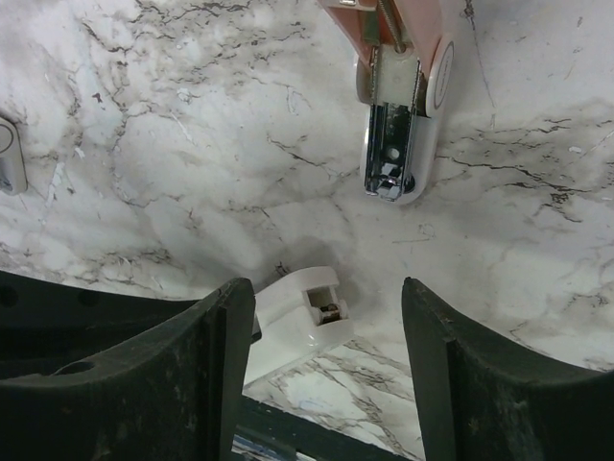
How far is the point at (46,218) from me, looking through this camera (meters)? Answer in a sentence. The estimated depth of the point at (46,218) from the camera is 0.322 m.
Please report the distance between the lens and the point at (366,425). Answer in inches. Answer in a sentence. Relative to the camera, the point at (366,425) sits at a depth of 10.2 in.
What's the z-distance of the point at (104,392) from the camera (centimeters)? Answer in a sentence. The point at (104,392) sits 5.9 cm from the camera.
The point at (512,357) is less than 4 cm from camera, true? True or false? False
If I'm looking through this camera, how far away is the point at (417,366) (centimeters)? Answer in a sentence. The z-distance from the camera to the point at (417,366) is 11.5 cm.
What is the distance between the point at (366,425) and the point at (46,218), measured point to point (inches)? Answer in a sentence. As the crow flies, the point at (366,425) to the point at (46,218) is 10.7 in.
